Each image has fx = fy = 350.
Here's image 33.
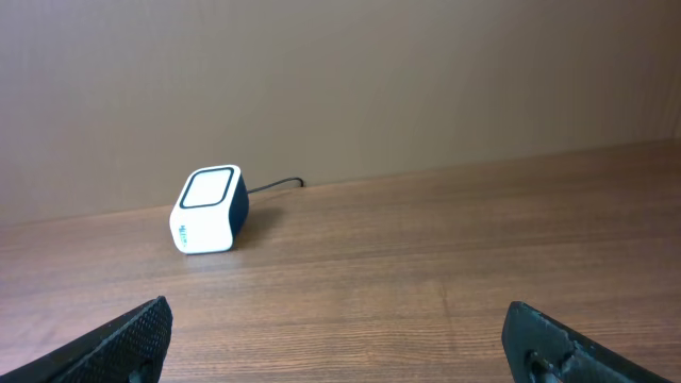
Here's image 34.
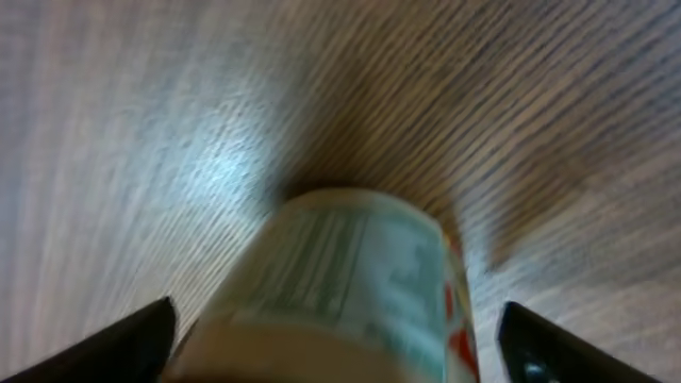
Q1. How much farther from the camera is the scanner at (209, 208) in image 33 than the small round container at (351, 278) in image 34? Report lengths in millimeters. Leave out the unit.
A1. 410

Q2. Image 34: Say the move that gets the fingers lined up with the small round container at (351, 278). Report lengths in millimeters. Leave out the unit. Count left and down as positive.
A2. -3, -25

